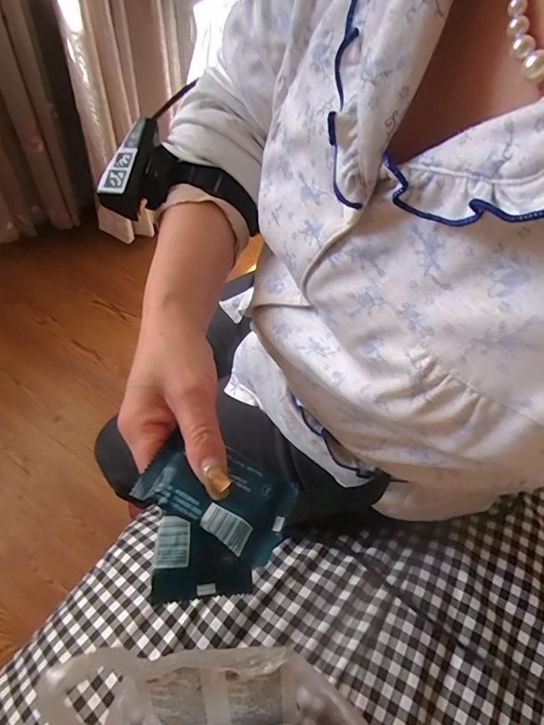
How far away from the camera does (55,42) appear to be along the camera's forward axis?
1.23 m

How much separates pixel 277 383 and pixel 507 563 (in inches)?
11.96

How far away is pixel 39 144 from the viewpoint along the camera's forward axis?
122.8cm

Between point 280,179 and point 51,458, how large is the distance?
102.3cm

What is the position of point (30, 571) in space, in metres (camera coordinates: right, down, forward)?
(-0.504, 0.436, 0.918)

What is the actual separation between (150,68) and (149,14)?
122 millimetres

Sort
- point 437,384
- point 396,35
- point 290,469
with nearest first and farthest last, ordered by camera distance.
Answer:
point 396,35
point 437,384
point 290,469

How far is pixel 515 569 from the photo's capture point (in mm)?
447

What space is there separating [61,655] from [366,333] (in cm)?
41.4

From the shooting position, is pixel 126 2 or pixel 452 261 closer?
pixel 452 261

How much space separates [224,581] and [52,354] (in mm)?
1150

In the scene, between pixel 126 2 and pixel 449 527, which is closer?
pixel 449 527

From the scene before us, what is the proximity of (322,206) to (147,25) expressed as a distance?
1288mm

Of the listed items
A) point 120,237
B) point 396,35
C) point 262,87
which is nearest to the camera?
point 396,35

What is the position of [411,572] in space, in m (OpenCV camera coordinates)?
(0.141, 0.214, 0.447)

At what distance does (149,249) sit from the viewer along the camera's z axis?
5.156 feet

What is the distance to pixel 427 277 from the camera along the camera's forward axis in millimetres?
196

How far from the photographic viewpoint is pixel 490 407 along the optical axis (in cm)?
19.0

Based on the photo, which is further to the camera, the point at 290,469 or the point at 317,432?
the point at 290,469

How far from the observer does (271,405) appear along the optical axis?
16.95 inches

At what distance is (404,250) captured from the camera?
0.666 feet

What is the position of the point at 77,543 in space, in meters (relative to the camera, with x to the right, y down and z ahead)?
(-0.424, 0.393, 0.956)

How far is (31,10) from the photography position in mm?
1143
